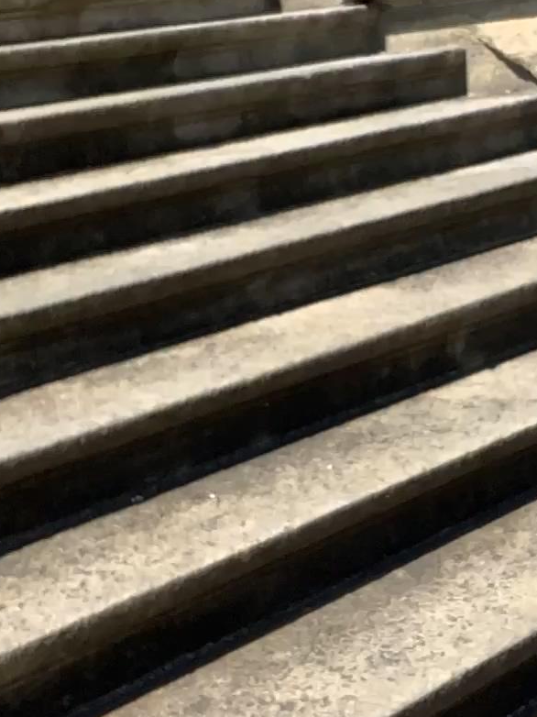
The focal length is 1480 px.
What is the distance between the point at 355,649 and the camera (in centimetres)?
208

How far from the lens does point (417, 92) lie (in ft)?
12.9

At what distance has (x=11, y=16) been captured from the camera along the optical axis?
386 centimetres

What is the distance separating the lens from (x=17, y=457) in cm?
232

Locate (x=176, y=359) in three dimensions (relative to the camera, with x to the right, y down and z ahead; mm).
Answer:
(-163, 2, 2652)

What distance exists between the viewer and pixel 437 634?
2.08 m

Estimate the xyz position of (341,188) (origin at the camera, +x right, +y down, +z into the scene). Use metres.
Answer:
(0.17, -0.40, 3.45)

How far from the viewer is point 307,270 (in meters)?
3.12

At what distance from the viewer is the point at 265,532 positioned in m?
2.18

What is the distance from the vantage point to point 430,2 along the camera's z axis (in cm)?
391

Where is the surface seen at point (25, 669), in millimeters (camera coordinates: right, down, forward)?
(-309, 396, 1947)

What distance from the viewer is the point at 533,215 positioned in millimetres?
3535
